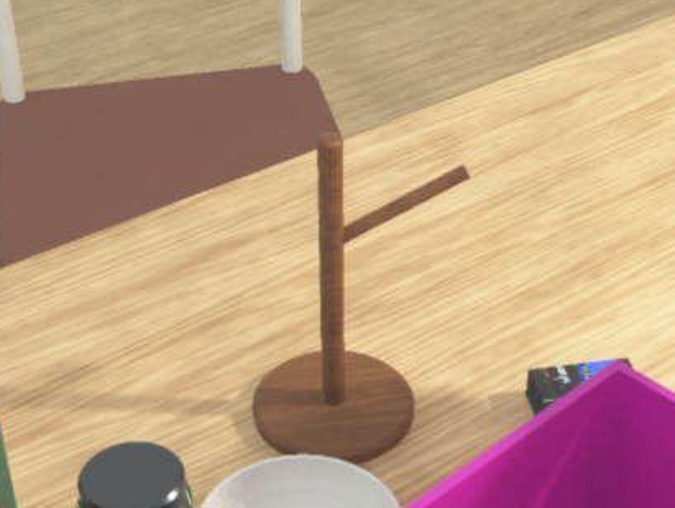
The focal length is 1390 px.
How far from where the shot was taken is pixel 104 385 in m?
1.02

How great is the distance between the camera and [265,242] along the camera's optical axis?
1172 mm

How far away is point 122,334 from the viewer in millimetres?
1072

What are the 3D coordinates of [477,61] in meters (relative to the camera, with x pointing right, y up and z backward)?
(0.294, 0.404, -2.944)

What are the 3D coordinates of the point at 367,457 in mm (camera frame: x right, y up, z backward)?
(20, -139, -949)

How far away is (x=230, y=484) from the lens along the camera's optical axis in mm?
901

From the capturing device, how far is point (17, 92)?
1.86m

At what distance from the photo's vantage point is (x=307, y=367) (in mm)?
1016

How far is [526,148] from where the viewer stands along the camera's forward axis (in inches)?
50.92

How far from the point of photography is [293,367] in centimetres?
101.6

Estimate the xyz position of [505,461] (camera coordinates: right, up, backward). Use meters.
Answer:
(0.096, -0.118, -0.795)

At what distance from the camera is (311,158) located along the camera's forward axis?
1.28m
